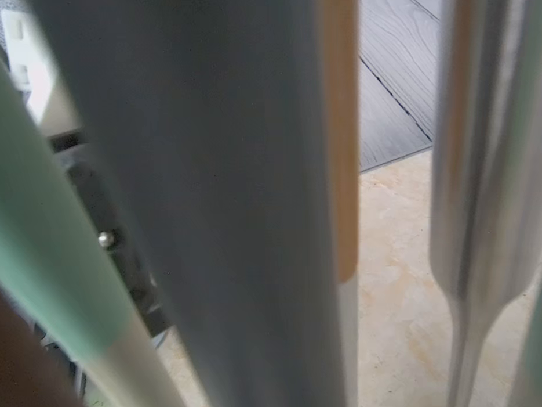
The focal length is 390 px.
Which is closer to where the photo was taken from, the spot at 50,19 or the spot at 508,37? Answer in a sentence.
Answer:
When the spot at 50,19 and the spot at 508,37 are compared by distance to the camera, the closer is the spot at 50,19.
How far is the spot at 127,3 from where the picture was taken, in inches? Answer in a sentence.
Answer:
By my estimate, the spot at 127,3 is 1.8 in from the camera.
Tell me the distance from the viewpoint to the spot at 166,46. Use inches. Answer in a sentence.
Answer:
Seen from the camera, the spot at 166,46 lies at a depth of 1.9 in.
